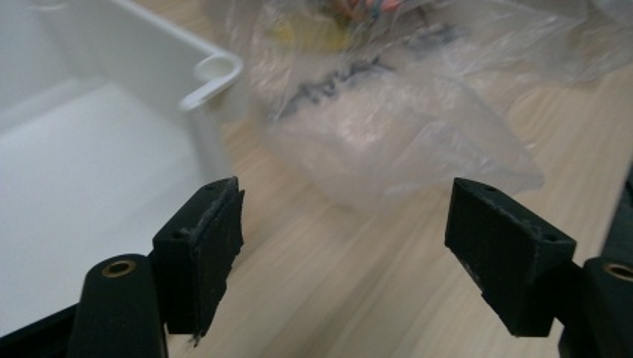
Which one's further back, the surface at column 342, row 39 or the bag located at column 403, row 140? The surface at column 342, row 39
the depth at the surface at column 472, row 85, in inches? 10.1 in
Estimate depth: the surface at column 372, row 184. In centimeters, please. 20.6 cm
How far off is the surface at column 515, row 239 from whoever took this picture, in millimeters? 73 mm
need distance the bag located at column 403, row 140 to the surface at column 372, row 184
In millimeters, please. 41 mm
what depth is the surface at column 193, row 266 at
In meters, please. 0.068 m
